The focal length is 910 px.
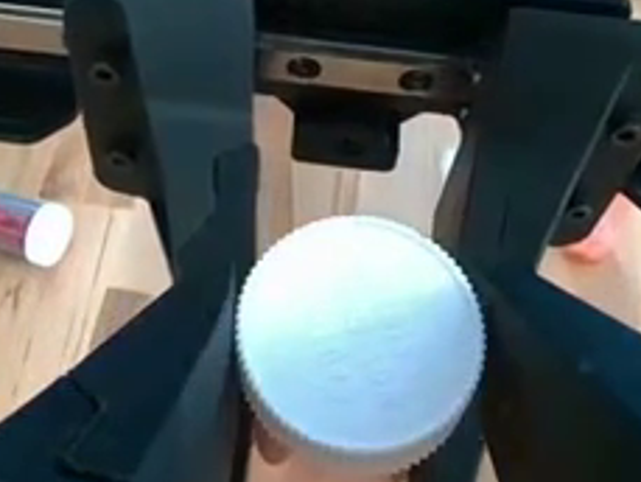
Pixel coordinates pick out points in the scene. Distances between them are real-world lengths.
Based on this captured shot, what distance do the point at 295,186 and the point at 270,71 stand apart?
0.254 metres

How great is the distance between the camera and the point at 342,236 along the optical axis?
10.3cm

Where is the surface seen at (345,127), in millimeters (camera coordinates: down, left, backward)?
(-22, -5, -171)

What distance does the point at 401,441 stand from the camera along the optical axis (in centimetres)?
9.4

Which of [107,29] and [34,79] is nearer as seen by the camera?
[107,29]

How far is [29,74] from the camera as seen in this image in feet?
0.553

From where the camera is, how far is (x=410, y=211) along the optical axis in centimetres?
40.5

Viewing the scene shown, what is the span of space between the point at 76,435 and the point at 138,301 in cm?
32.1

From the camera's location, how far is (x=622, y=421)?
0.070 meters

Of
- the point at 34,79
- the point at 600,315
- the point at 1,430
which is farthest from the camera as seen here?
the point at 34,79

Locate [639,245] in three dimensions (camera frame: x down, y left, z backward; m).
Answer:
(0.001, -0.138, -0.400)

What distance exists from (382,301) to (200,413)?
0.028 meters

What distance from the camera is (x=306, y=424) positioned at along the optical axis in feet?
0.307

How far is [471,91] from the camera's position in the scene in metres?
0.156

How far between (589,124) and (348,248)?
0.192ft

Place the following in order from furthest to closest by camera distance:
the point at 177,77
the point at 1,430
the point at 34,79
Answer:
the point at 34,79 → the point at 177,77 → the point at 1,430

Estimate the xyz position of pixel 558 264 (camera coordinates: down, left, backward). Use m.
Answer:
(0.009, -0.101, -0.395)

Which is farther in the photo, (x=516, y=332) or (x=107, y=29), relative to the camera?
(x=107, y=29)

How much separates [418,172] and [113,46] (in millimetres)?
280

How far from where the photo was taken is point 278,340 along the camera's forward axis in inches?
3.81

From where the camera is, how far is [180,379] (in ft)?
0.246

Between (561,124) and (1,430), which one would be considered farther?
(561,124)
